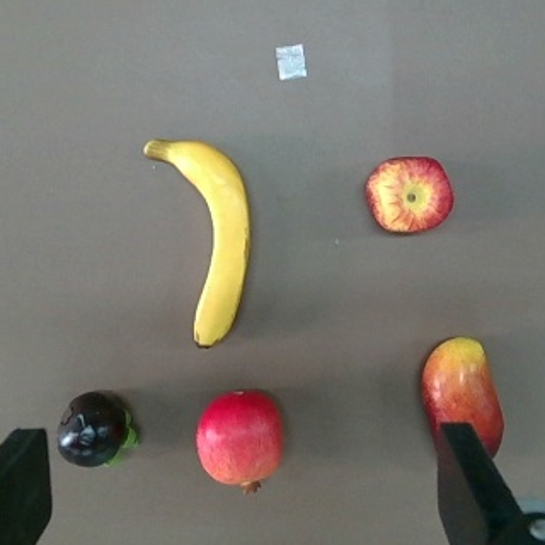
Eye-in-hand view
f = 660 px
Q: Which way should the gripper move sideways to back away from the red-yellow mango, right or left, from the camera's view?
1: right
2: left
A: 2: left
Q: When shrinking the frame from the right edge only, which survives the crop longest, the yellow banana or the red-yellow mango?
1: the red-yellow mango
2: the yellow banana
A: 2: the yellow banana
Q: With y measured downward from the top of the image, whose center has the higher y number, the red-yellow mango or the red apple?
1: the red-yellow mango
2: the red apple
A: 1: the red-yellow mango
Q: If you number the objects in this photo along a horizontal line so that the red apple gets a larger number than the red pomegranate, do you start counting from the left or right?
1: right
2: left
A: 2: left
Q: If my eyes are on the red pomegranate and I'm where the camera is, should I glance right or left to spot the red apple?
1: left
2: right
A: 2: right
